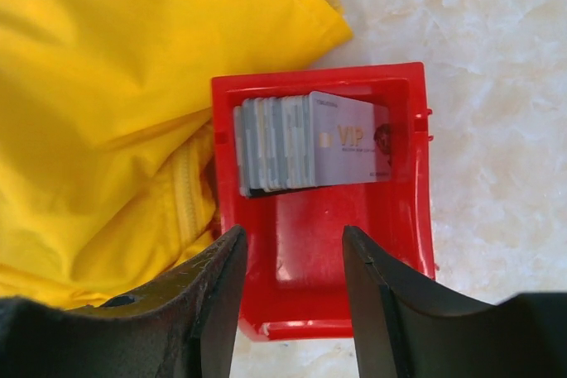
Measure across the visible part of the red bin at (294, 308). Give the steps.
Real size ≈ 17.4 cm
Opposite edges: (318, 70), (337, 337)
Apparent size = √((337 - 318)² + (337 - 70)²) = 268 px
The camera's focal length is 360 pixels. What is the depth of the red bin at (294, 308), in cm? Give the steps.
Distance = focal length · real size / apparent size = 360 · 17.4 / 268 = 23.4 cm
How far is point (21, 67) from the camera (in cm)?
19.7
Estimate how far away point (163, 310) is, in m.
0.06
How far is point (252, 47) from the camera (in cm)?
23.4
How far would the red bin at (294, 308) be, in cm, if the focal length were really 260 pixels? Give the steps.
Distance = focal length · real size / apparent size = 260 · 17.4 / 268 = 16.9 cm
